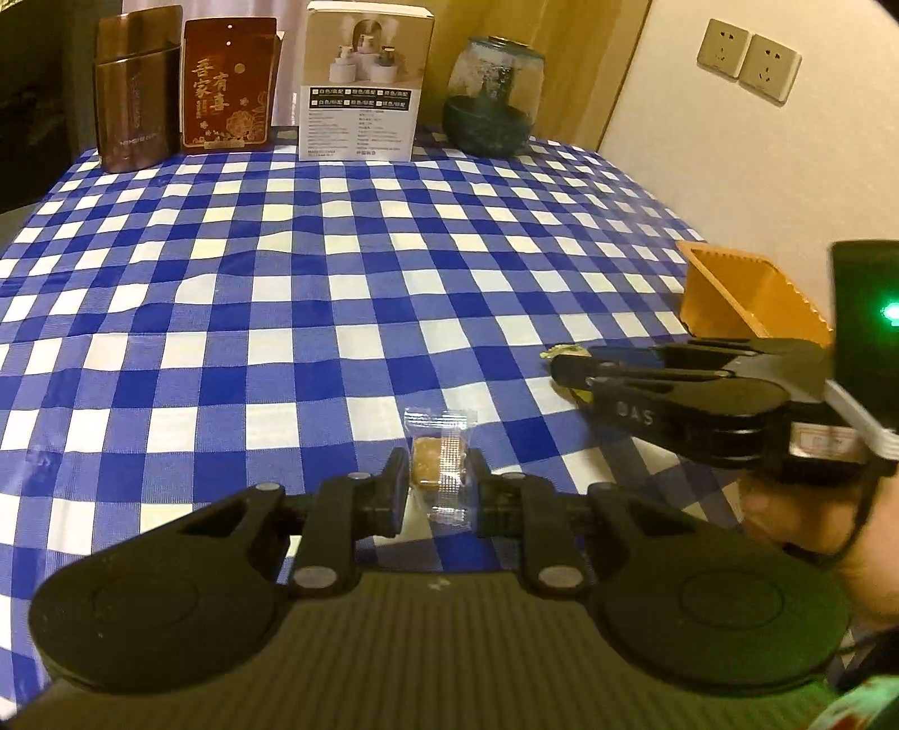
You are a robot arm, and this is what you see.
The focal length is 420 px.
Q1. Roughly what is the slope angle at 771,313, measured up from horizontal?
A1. 80°

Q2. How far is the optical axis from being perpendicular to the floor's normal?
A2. 47°

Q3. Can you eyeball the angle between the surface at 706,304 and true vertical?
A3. 21°

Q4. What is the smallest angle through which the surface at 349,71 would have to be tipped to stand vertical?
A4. 0°

